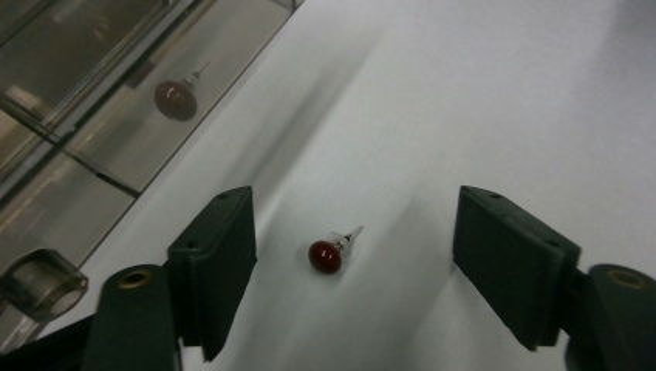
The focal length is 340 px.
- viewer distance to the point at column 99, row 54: 13.1 centimeters.
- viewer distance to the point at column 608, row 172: 12.3 centimeters.
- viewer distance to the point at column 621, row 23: 14.9 centimeters.
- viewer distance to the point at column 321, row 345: 10.6 centimeters.
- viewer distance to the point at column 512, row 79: 13.9 centimeters.
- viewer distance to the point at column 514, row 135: 13.0 centimeters.
